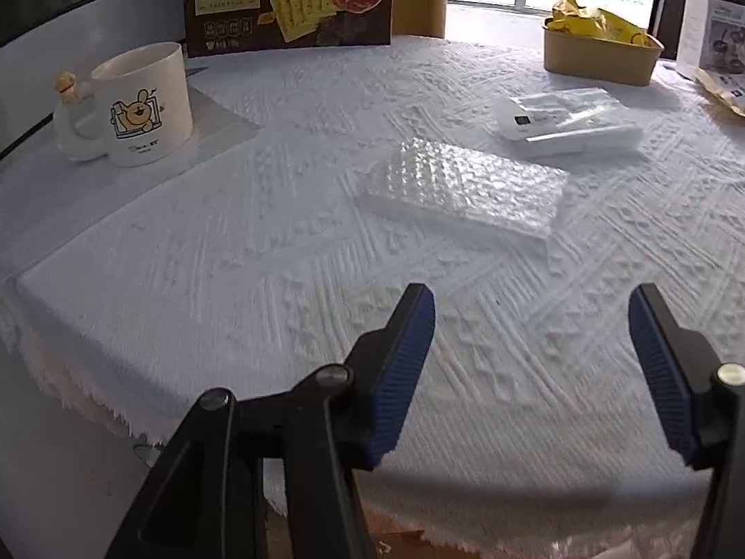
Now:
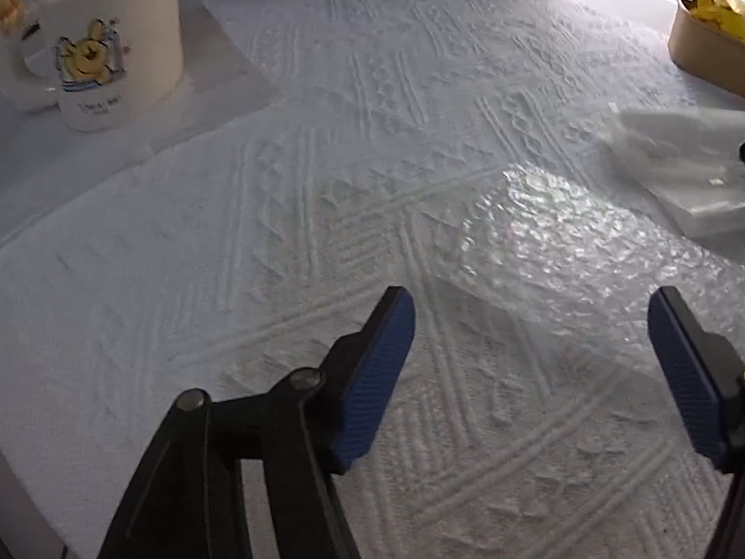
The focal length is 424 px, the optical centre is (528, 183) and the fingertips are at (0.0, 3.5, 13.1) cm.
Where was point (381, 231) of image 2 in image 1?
[329, 180]
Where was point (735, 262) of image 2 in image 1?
[564, 173]
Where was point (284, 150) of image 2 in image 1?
[270, 153]
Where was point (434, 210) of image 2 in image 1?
[360, 168]
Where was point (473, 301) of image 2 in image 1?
[380, 202]
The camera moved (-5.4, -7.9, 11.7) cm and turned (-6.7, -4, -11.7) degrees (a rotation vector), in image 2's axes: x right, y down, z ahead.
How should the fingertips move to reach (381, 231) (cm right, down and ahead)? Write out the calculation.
Match in image 1: (329, 180)
Lens distortion: large, but it has little effect on this depth
Without the rotation = (329, 180) rotated by (6.7, 4, 11.7) degrees = (371, 94)
Shift in y = 94 - 231 = -137 px
Pixels from centre = 94 - 183 = -89 px
Depth = (focal length * move down - pixels from centre * move ahead) / shift = (424 * (-7.9) - (-89) * 11.7) / (-137) = (-3349.6 - (-1041.3)) / (-137) = -2308.3 / (-137) = 16.8 cm
Right of the camera ≈ -6.1 cm
Down from the camera ≈ 2.0 cm
Offset = (right, down, depth) - fingertips = (-6.1, 2.0, 16.8) - (0.0, 3.5, 13.1) = (-6.1, -1.5, 3.7) cm
Between the fingers? no
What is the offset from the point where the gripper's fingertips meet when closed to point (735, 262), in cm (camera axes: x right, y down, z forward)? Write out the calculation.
Match in image 1: (564, 173)
Lens distortion: too large to triangulate
Estimated depth ≈ 19.9 cm
Right of the camera ≈ 10.8 cm
Down from the camera ≈ 4.2 cm
Offset = (right, down, depth) - fingertips = (10.8, 4.2, 19.9) - (0.0, 3.5, 13.1) = (10.8, 0.7, 6.8) cm
Between the fingers? no
